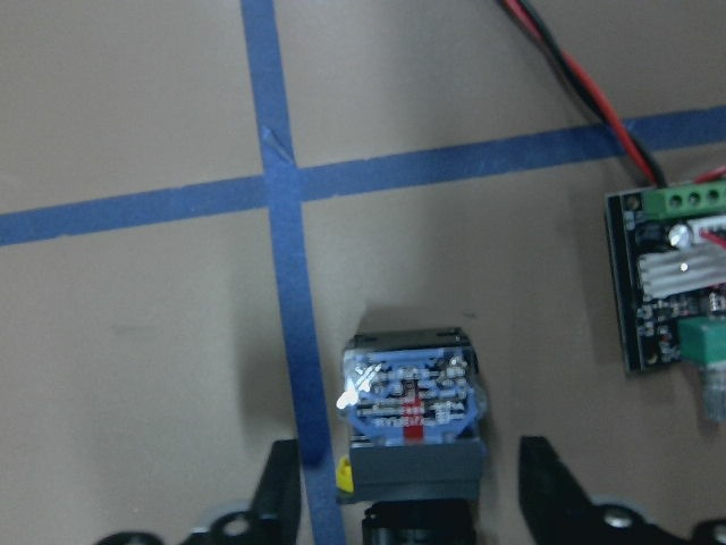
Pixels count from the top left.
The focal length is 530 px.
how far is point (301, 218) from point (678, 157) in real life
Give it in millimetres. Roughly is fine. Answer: About 110 millimeters
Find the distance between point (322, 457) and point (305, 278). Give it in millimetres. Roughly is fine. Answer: About 55 millimeters
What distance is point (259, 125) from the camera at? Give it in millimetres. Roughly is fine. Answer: About 158 millimeters
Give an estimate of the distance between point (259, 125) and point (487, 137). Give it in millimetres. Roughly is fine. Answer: About 68 millimeters
